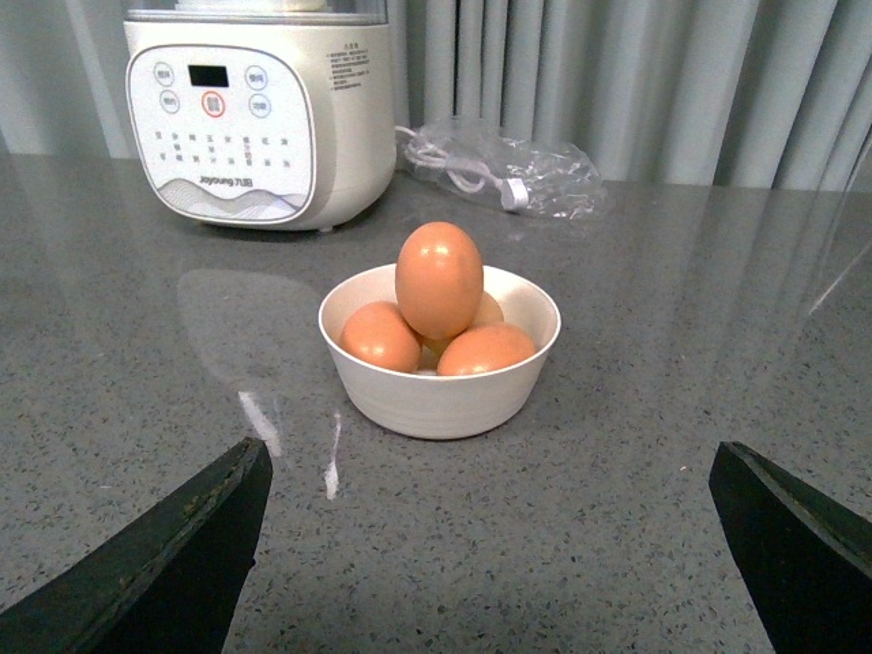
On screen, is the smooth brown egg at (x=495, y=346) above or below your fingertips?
above
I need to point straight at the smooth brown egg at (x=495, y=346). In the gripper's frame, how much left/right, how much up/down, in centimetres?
1.8 to the right, 6.1 down
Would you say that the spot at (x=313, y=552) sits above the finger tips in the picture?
no
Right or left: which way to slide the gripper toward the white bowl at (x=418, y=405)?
left
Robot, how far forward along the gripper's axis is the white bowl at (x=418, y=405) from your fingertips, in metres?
0.111
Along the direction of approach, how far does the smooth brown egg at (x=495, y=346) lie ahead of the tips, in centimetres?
13.8
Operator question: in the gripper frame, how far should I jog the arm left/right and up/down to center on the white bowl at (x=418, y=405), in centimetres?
1.6 to the left, 7.4 down
